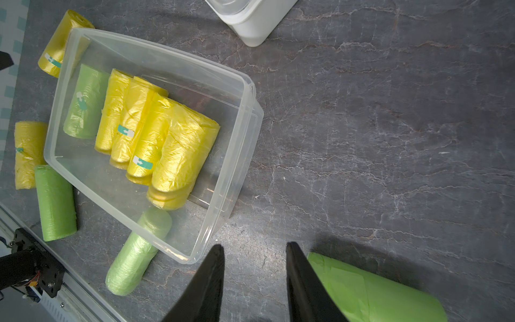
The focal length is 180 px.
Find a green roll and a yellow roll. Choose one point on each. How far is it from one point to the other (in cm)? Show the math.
Green roll: pixel (54, 189), depth ≈ 36.9 cm
Yellow roll: pixel (51, 59), depth ≈ 37.0 cm
Difference across the image ≈ 24.9 cm
Depth difference = 37.0 - 36.9 = 0.1 cm
Distance = √(difference across the image² + depth difference²) = √(24.9² + 0.1²) = 24.9 cm
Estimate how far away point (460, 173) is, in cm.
19.3
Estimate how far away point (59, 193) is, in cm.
37.4
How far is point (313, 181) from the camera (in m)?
0.240
